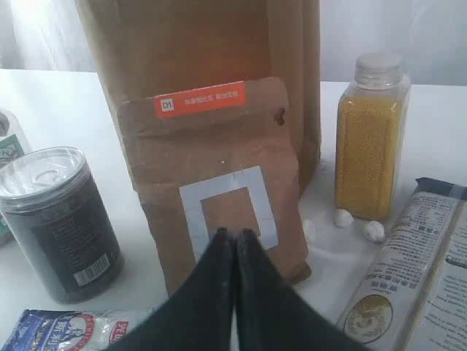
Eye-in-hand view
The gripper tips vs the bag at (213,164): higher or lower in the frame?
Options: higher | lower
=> lower
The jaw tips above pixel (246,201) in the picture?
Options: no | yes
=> no
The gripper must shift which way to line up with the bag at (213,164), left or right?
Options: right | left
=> left
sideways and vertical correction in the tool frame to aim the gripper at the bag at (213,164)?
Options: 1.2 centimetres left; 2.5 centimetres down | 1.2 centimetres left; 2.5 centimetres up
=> 1.2 centimetres left; 2.5 centimetres down
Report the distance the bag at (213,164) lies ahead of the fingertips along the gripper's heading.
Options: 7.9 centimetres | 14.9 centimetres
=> 14.9 centimetres
